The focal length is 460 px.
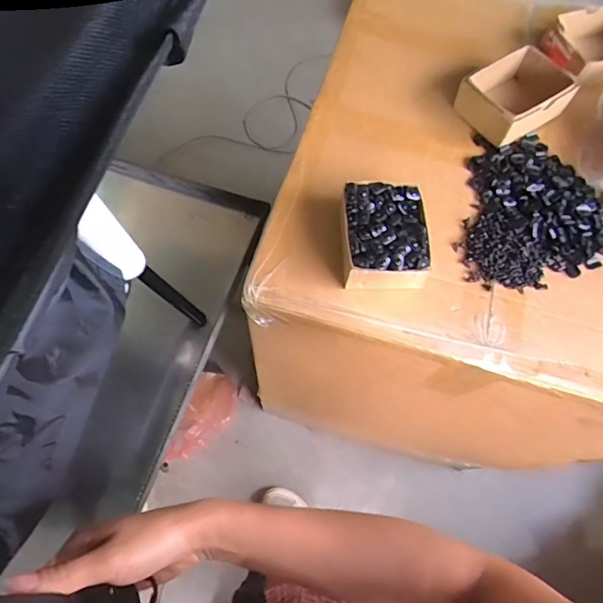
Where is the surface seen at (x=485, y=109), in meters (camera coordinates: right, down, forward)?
(0.253, -0.264, 0.639)

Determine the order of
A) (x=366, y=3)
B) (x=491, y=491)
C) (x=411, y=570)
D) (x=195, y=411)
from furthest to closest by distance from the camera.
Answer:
1. (x=491, y=491)
2. (x=195, y=411)
3. (x=366, y=3)
4. (x=411, y=570)

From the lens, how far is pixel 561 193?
62.2cm

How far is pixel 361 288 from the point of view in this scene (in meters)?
0.563

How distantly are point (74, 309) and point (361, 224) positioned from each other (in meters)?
0.324

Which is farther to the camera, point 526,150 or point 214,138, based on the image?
point 214,138

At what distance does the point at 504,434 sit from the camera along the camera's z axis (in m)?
0.749

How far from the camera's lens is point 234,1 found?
1790mm

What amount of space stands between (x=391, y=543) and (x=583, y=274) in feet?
1.510

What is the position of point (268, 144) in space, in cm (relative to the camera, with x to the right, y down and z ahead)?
(-12.2, -57.3, 169.4)

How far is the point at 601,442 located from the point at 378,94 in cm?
60.2

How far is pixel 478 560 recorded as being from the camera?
0.335 metres

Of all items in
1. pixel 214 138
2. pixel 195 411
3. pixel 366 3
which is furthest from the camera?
pixel 214 138

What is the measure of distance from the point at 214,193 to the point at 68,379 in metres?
0.435

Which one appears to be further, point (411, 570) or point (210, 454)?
point (210, 454)

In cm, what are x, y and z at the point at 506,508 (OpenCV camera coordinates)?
(63.3, 64.0, 143.6)

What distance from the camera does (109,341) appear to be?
468 mm

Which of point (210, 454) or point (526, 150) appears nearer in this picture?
point (526, 150)

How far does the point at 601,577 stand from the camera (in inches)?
54.53

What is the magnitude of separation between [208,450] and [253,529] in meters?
1.064

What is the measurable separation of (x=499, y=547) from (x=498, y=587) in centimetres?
133.2

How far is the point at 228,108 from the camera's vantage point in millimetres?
1738

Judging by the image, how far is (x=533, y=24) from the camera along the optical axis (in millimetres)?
739
